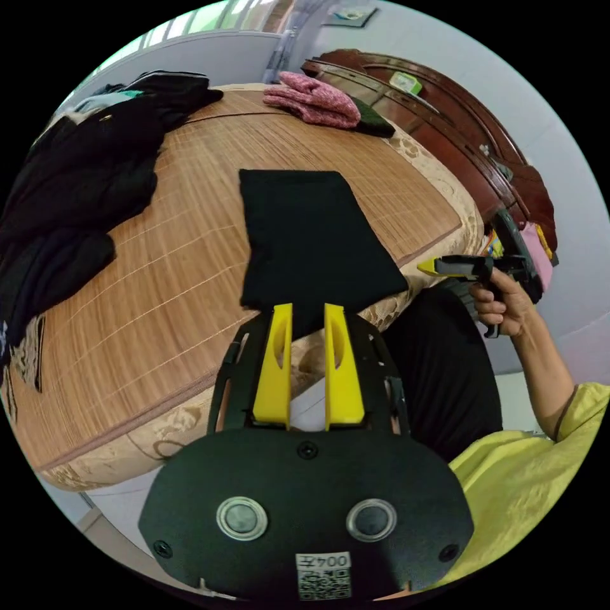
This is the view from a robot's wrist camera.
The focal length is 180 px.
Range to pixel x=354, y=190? 31.4 centimeters
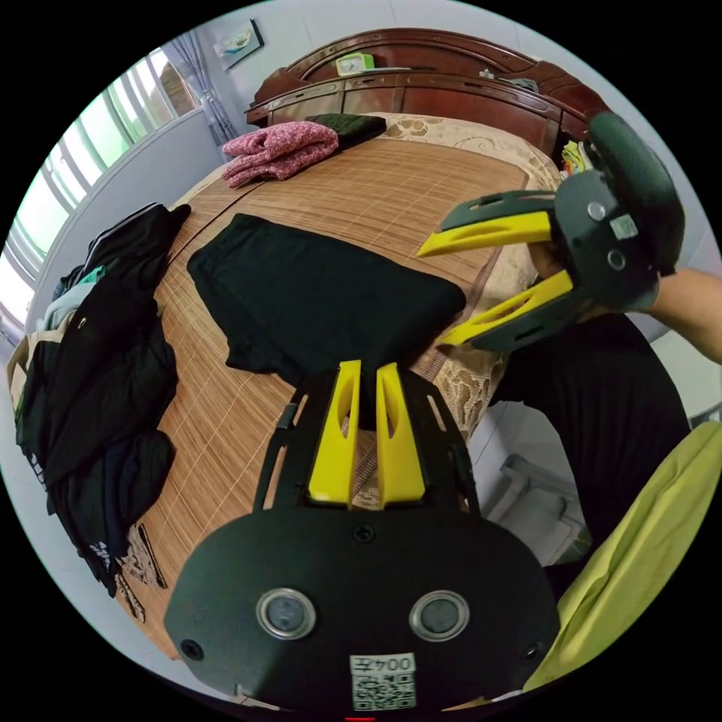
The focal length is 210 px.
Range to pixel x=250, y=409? 21.0 centimeters
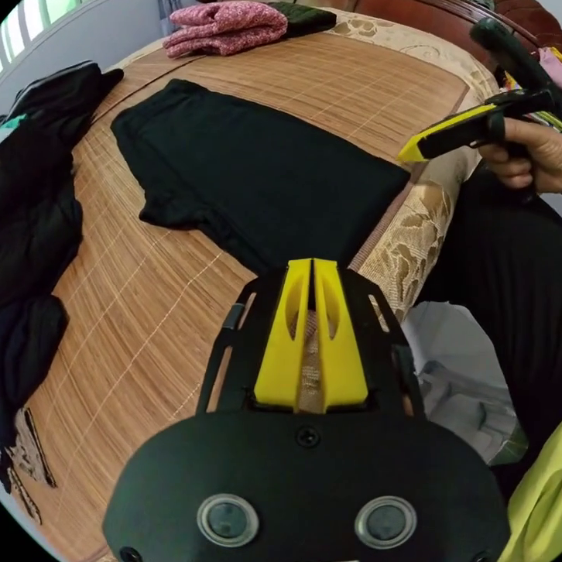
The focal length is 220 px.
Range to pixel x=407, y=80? 28.5 centimeters
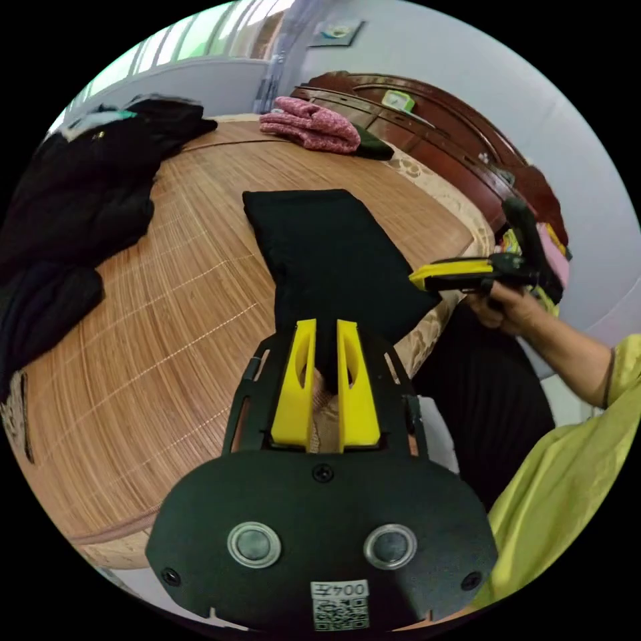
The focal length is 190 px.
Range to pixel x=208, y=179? 24.3 centimeters
